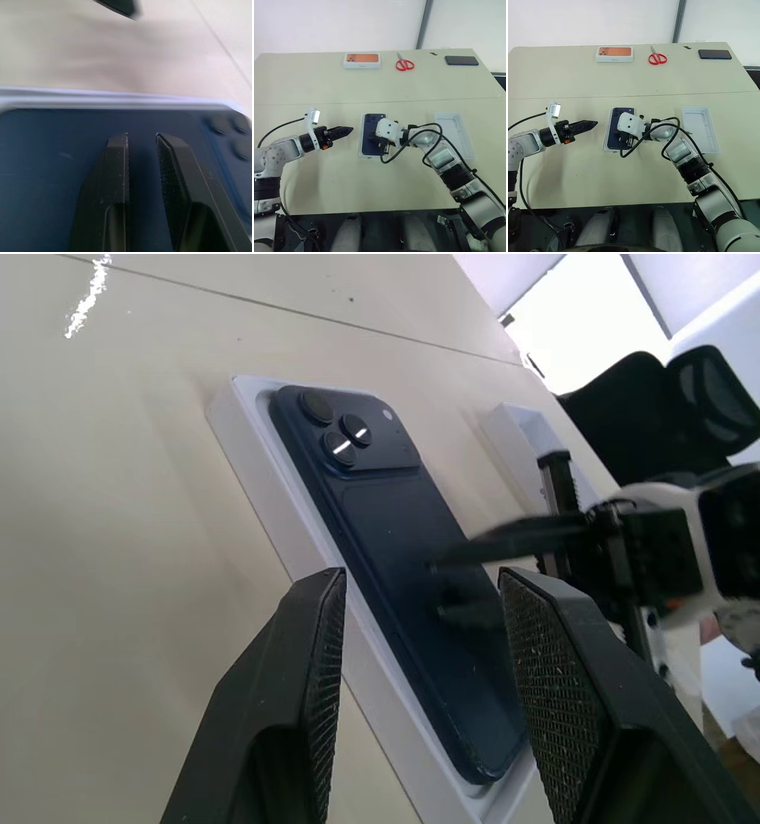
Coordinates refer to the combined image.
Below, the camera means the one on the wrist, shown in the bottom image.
Could you tell me how far apart pixel (217, 565) and pixel (649, 641) really are (millimeters)? Tell me briefly. -> Roughly 165 mm.
How far is pixel (617, 541) located from pixel (490, 512) (millimeters)? Tell me briefly. -> Around 138 mm.
please estimate depth for pixel (490, 512)
Measure in millimeters. Tell me briefly. -> Depth: 324 mm.
Does the gap between the lens and pixel (617, 541) exceed 100 mm? True or false? -> True.
Find the difference in distance from the camera, pixel (217, 565) versus pixel (604, 755). Measure in millimeters. Tell me briefly. -> Just about 93 mm.
Depth to pixel (649, 641), please. Measure in millimeters. Tell me briefly. -> It's roughly 183 mm from the lens.
Where along the depth axis is pixel (543, 764), counting from the camera (millimeters)? Tell me briefly. -> Depth: 77 mm.
